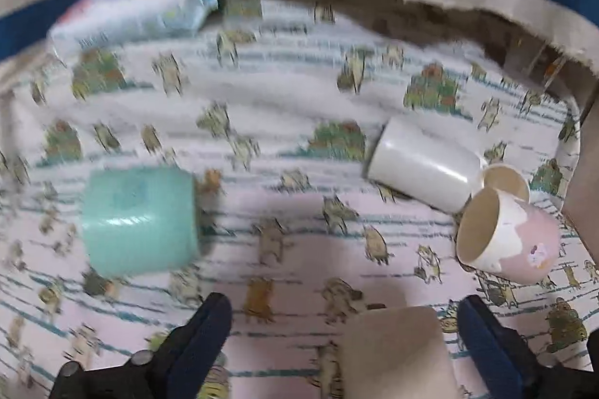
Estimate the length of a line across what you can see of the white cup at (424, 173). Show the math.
True span ≈ 7.2 cm
Edge pixels: (414, 198), (440, 139)
Span in the image = sqrt((440 - 414)^2 + (198 - 139)^2) = 64 px
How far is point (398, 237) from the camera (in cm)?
30.7
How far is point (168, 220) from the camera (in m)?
0.183
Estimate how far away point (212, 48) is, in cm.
24.2
